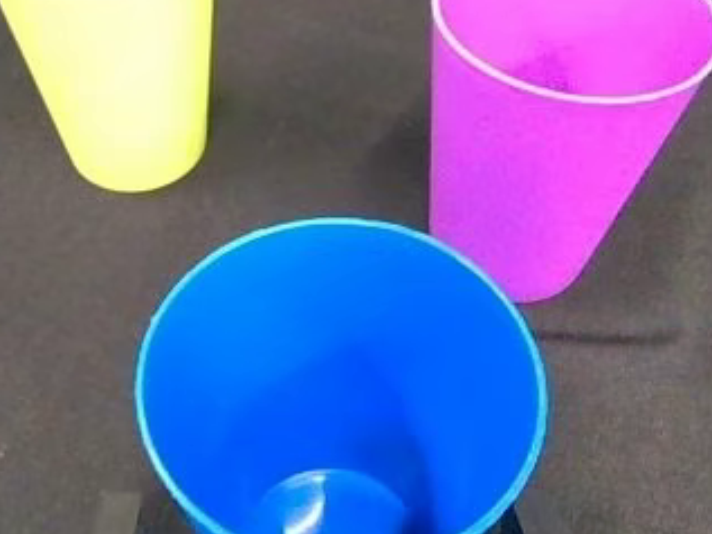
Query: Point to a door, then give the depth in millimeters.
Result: No door in view, so I can't say.
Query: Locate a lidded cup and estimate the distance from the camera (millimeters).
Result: I don't see the lidded cup anywhere in the frame.
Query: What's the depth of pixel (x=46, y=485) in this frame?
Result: 210mm
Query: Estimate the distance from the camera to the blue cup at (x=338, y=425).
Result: 186mm
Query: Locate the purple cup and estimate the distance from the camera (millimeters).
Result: (x=562, y=131), 188mm
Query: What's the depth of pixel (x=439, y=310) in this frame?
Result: 162mm
